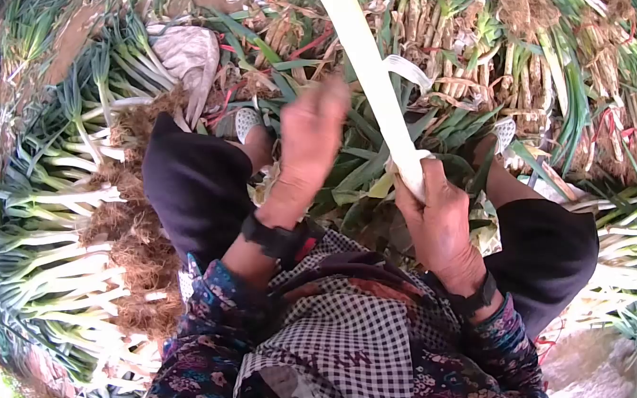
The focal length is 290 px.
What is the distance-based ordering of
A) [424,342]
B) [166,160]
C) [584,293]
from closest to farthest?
[424,342] < [166,160] < [584,293]

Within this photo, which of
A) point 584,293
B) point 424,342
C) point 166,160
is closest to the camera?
point 424,342

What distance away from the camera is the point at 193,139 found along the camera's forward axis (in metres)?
0.407

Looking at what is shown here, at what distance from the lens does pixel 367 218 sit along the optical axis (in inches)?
23.49

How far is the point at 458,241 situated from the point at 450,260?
2.2cm

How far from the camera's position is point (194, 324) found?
0.293 meters

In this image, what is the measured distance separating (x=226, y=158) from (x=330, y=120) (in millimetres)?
204

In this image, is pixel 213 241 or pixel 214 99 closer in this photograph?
pixel 213 241

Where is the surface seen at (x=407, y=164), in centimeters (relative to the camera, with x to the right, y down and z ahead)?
(8.3, -3.3, 26.6)

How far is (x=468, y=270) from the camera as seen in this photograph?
0.280 metres

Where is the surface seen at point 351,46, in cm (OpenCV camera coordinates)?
(2.5, -12.6, 21.6)

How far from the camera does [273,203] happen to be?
30.7 centimetres

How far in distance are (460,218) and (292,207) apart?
0.174 meters

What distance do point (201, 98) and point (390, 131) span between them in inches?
30.94

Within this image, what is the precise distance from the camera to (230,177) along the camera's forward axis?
1.461 feet

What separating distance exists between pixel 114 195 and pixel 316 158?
54.0 cm

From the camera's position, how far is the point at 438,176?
26.5 centimetres

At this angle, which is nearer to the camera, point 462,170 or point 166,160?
point 166,160

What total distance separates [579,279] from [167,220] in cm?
66.2

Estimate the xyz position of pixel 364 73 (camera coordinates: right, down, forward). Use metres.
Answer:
(0.037, -0.106, 0.228)

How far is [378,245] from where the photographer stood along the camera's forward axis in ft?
1.959

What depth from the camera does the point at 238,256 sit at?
310 mm
